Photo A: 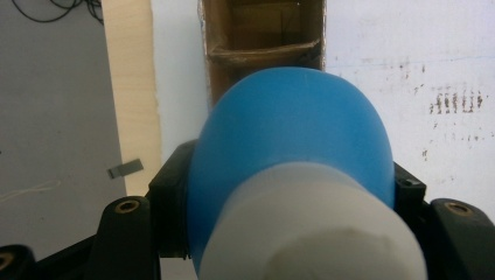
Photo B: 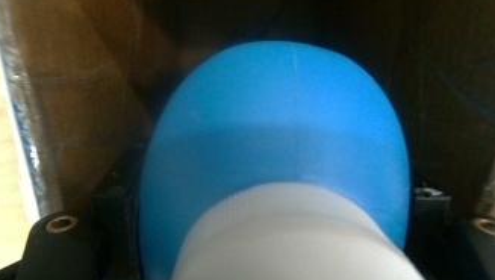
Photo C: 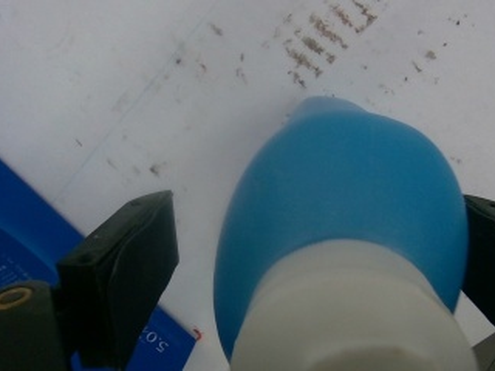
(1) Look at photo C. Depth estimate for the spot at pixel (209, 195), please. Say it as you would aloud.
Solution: Twenty-four centimetres.
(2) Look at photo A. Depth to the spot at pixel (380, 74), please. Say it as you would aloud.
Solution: Thirty-seven centimetres.
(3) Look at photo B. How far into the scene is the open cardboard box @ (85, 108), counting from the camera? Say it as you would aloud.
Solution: Nine centimetres.
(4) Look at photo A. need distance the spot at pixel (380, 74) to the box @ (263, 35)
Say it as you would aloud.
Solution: Eighteen centimetres.
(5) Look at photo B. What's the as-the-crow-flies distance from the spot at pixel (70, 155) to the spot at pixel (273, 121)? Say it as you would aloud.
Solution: Five centimetres.
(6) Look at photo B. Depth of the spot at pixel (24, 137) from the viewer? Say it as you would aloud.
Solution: Seven centimetres.
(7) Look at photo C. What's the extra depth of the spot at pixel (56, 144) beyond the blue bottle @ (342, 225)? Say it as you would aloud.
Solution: Nineteen centimetres.
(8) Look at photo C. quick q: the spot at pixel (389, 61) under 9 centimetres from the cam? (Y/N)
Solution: N.
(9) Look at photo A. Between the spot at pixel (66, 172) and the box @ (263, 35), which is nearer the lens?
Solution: The box @ (263, 35).
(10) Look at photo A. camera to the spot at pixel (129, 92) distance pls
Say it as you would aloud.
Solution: Forty-two centimetres.
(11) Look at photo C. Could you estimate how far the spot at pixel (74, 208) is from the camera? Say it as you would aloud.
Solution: Twenty-six centimetres.
